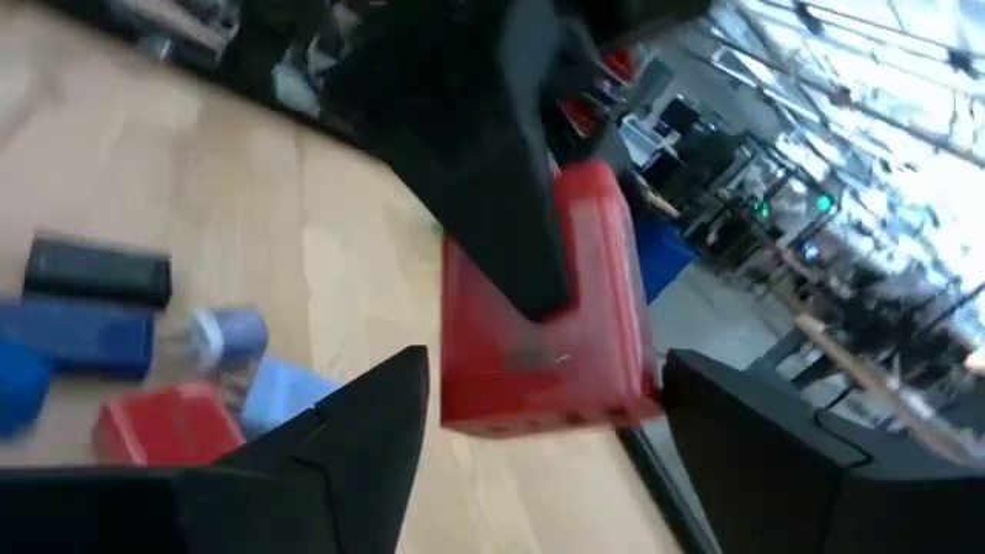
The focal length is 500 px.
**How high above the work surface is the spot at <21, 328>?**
1.9 centimetres

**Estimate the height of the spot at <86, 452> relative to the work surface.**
0.0 centimetres

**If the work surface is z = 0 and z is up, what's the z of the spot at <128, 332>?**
1.9 centimetres

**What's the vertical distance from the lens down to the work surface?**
24.3 centimetres

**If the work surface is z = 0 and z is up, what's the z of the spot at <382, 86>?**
21.0 centimetres

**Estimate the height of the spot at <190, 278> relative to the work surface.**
0.0 centimetres

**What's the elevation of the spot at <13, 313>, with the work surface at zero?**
1.9 centimetres

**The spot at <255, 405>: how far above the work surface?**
3.0 centimetres

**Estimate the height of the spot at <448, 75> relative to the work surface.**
22.1 centimetres

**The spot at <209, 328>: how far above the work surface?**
3.0 centimetres

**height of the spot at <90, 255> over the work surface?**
1.8 centimetres

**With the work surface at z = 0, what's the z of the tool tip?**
18.9 centimetres

